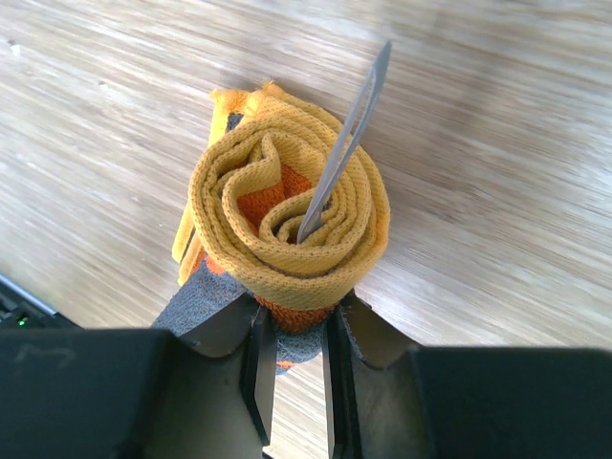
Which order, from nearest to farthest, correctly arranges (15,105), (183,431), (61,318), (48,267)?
1. (183,431)
2. (15,105)
3. (48,267)
4. (61,318)

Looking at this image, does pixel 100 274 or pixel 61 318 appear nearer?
pixel 100 274

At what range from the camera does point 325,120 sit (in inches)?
5.04

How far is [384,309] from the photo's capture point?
0.167 meters

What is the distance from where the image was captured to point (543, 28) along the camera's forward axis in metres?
0.094

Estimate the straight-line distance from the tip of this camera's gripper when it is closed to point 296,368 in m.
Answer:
0.100

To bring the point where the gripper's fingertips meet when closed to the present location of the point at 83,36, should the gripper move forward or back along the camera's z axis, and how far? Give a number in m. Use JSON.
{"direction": "forward", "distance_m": 0.021}

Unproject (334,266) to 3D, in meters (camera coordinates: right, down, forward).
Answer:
(0.007, 0.010, 0.104)

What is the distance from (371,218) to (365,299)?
6.7cm

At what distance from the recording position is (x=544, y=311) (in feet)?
0.432

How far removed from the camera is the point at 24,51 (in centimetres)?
19.5

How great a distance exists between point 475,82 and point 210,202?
0.274 ft

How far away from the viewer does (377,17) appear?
0.110 metres

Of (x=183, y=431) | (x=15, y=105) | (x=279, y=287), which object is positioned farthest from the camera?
(x=15, y=105)

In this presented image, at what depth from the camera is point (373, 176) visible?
0.121m

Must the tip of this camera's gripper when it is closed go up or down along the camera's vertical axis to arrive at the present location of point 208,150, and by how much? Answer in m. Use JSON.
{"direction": "up", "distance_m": 0.042}

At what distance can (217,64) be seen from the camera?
5.68 inches

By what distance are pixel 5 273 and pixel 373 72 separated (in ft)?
1.490

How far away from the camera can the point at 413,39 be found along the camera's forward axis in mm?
109

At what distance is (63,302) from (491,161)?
39.1 centimetres

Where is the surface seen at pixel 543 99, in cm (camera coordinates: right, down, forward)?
(6.5, -3.5, 10.1)

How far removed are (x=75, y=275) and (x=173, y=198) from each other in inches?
6.96

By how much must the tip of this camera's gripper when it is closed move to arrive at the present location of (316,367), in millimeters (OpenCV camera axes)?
(8, 61, 65)

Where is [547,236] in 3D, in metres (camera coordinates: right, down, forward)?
(0.077, 0.002, 0.119)

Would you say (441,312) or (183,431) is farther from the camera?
(441,312)

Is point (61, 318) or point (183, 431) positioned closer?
point (183, 431)

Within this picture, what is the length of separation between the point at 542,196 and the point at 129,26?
6.68 inches
